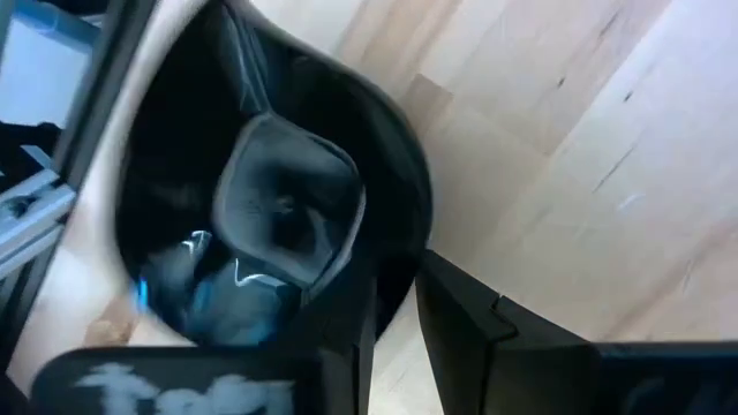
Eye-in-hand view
Query: How far does the camera sit from the black round bowl near (398, 173)?
Result: 10.9 cm
Query: Compute the depth of the angular plate near (290, 213) in camera coordinates.
Result: 11.8 cm
Query: Please tell me the depth of the surface at (346, 225) as seen from the camera.
Result: 11.4 cm
Query: How far is the surface at (349, 188) from me, looking through this camera?
Result: 11.3 cm
Query: What's the distance to the surface at (102, 102) from the camera position?
Result: 14.5 cm
Query: how far between the black round bowl near (398, 173) and the surface at (36, 227)
Result: 15.4 cm
Query: Is the surface at (190, 70) less than 20 cm from the camera? Yes or no?
Result: yes
